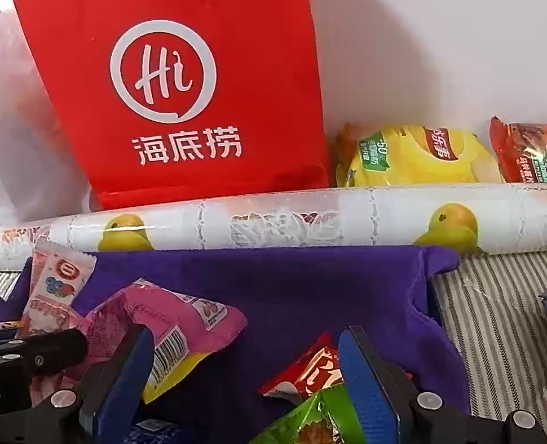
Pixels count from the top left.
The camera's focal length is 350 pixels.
foreground pick, point (195,327) vs point (301,57): point (195,327)
nearest pick (point (391,35), point (247,290)): point (247,290)
camera range to point (25,168) (m): 0.276
point (520,271) camera distance (m): 0.236
